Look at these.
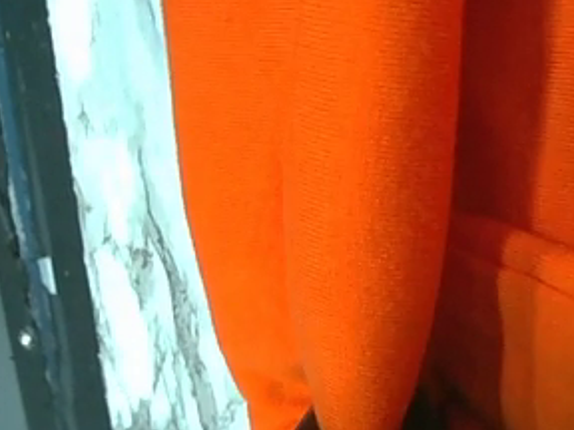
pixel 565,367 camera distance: 99mm.
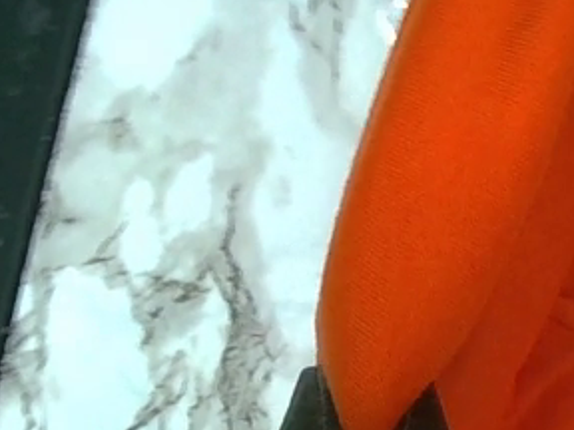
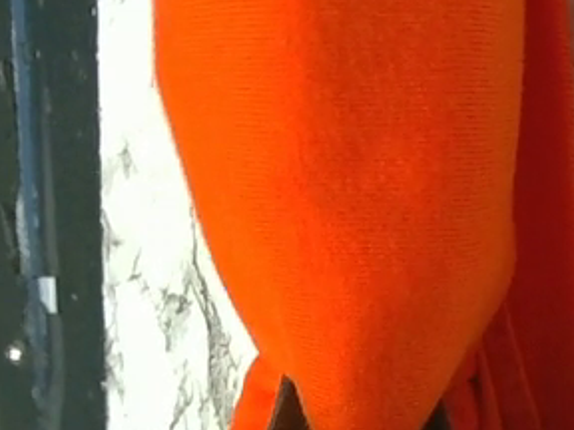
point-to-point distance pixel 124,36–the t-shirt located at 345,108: 183mm.
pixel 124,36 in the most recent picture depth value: 259mm.
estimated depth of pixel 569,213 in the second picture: 180mm.
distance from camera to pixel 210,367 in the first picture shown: 226mm.
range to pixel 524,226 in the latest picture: 125mm.
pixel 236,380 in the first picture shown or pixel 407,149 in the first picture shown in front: Pixel 407,149 in the first picture shown.
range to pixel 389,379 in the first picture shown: 103mm.
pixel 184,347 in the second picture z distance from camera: 232mm.
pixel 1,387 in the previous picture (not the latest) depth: 257mm.
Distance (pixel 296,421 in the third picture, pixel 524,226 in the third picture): 49mm.
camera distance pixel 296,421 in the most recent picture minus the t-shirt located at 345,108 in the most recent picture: 21mm.
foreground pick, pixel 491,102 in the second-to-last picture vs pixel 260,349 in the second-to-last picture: Pixel 491,102 in the second-to-last picture.
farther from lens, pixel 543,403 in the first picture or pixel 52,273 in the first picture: Pixel 52,273 in the first picture.
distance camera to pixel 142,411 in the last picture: 284mm.
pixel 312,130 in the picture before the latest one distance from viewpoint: 219mm.
